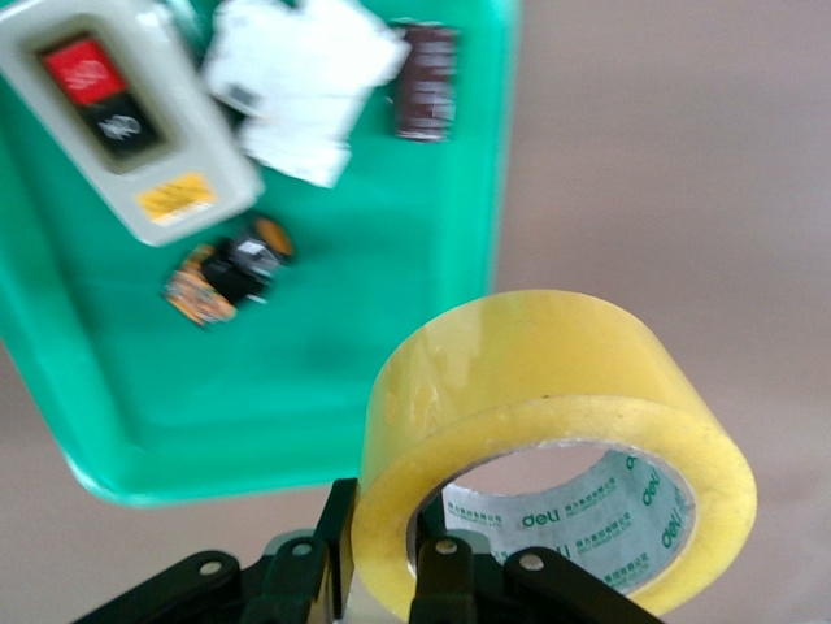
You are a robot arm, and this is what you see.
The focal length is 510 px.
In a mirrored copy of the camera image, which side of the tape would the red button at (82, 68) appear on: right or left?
Right.
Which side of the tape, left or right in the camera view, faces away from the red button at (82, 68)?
Right.
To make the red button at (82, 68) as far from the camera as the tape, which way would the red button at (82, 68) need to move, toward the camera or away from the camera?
Toward the camera.
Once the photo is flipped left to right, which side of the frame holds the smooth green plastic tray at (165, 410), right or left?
Right.
